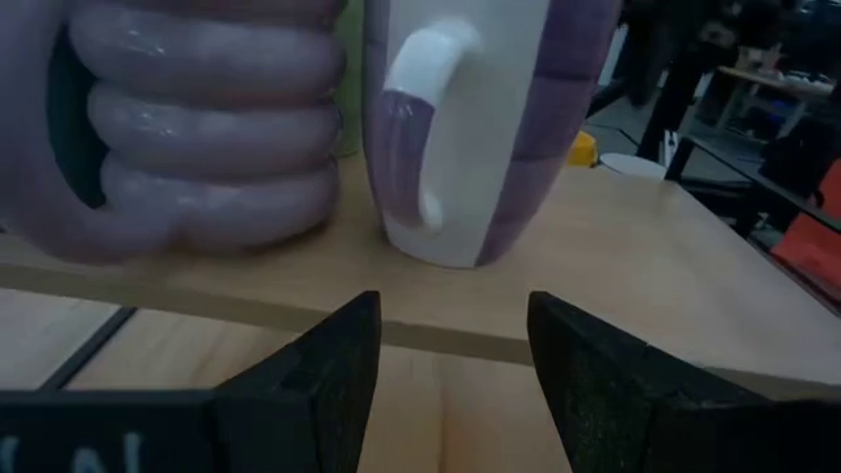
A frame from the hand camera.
### What is the forward (approach-axis) distance from the jaw tips to the wooden board @ <623, 248>? Answer in a sentence.
It's 10 cm.

### how much do we shift the wrist sideways to center the fingers on the wooden board @ <623, 248>
Tell me briefly.
For the wooden board @ <623, 248>: 9 cm right.

### Horizontal and vertical move so the jaws point at the lilac mug @ <482, 66>? Tell me briefly.
Approximately 0 cm right and 6 cm up.

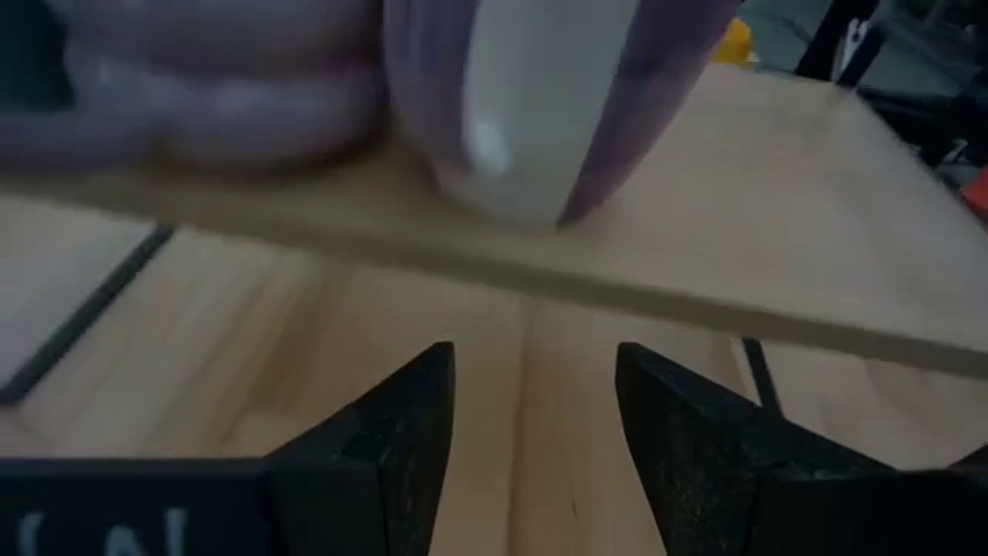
### What is the forward (approach-axis) distance from the jaw tips to the ribbed lilac mug @ <544, 84>? Answer in a sentence.
It's 2 cm.

### how much do we shift the wrist sideways to center the fingers on the wooden board @ <780, 232>
Tell me briefly.
For the wooden board @ <780, 232>: 8 cm right.

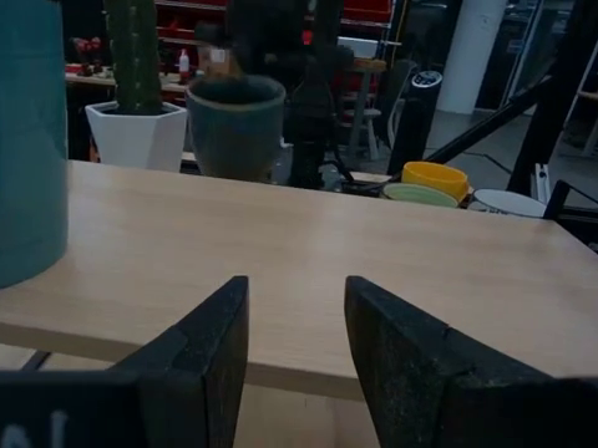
### What is the forward (approach-axis) distance from the jaw tips to the wooden board @ <173, 230>? Answer in a sentence.
It's 13 cm.

### how much do we shift the wrist sideways to center the fingers on the wooden board @ <173, 230>
Tell me briefly.
For the wooden board @ <173, 230>: 7 cm left.

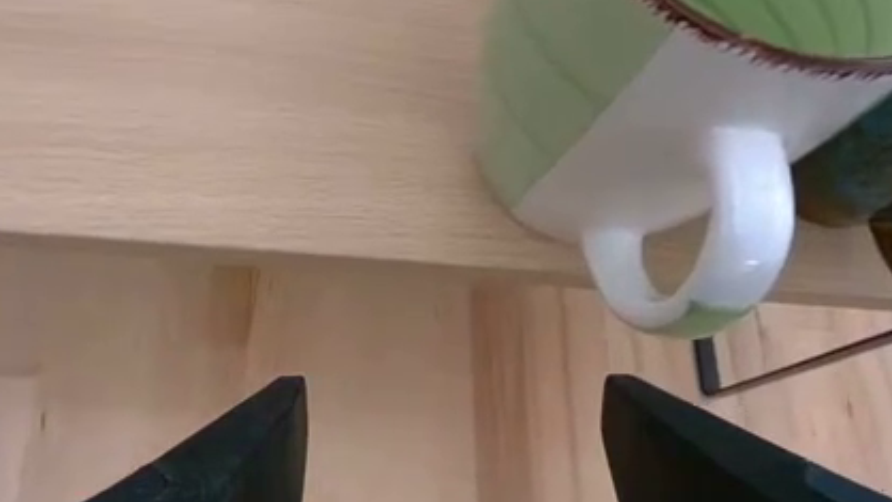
### What is the forward (approach-axis) distance from the jaw tips to the patterned mug @ <694, 39>? Answer in a sentence.
It's 3 cm.

### how much do we shift the wrist sideways to center the fingers on the patterned mug @ <694, 39>
Tell me briefly.
For the patterned mug @ <694, 39>: 4 cm right.

